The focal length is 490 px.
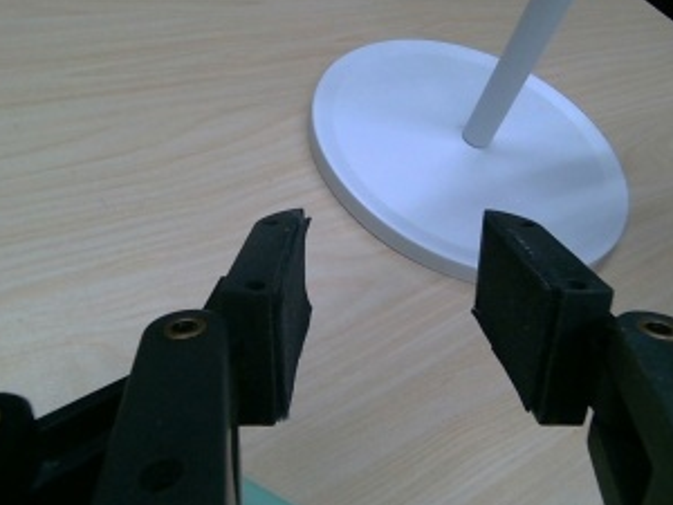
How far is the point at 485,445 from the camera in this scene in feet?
0.664

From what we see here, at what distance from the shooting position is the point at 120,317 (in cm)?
20.6

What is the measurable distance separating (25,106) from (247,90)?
0.390ft

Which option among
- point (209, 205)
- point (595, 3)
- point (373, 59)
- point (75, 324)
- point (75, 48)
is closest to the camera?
point (75, 324)

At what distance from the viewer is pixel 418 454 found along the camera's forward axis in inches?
7.68

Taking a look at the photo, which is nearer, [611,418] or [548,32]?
[611,418]

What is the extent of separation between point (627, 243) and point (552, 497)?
0.170 m

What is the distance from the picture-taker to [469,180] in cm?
28.2

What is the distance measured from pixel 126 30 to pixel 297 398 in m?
0.262

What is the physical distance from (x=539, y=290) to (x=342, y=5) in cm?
37.1

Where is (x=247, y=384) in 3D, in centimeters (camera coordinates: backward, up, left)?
(-8.5, -2.3, 1.5)

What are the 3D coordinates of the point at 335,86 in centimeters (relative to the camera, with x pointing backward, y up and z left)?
(-30.5, 10.4, 0.0)

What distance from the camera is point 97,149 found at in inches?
10.07

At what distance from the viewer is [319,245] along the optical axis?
246 mm

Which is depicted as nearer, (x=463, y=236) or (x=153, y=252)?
(x=153, y=252)

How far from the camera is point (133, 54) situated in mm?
304

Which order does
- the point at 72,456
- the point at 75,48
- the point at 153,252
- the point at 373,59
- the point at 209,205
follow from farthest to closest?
the point at 373,59
the point at 75,48
the point at 209,205
the point at 153,252
the point at 72,456

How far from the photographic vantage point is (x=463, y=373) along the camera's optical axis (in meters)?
0.220

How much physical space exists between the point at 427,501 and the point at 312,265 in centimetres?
11.4

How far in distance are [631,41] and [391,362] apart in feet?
1.470

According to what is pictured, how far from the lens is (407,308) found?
23.4 cm

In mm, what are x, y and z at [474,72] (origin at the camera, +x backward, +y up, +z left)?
(-350, 131, -101)

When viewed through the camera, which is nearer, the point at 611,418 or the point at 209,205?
the point at 611,418
